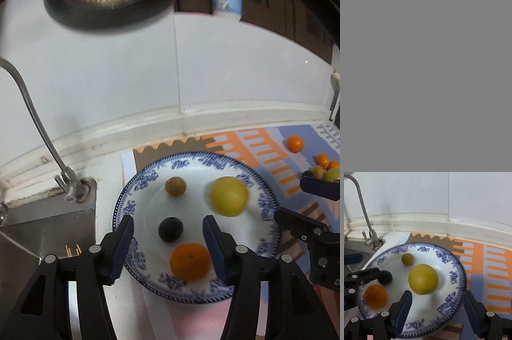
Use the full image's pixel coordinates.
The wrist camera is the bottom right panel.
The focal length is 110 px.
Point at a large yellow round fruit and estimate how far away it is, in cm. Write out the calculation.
Location: (423, 278)
Endpoints: (410, 287), (436, 271)
Apparent size = √((436 − 410)² + (287 − 271)²) = 31 px
Physical size ≈ 4.9 cm
Distance from the camera = focal length × physical size ÷ apparent size = 110 × 4.9 ÷ 31 = 17.4 cm
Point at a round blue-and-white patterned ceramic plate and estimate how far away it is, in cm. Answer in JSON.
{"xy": [458, 275], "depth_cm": 19.9}
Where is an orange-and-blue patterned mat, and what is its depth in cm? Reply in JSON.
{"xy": [494, 268], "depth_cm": 22.2}
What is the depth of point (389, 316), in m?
0.068
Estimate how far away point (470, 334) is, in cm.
13.3
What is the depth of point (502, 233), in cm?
26.0
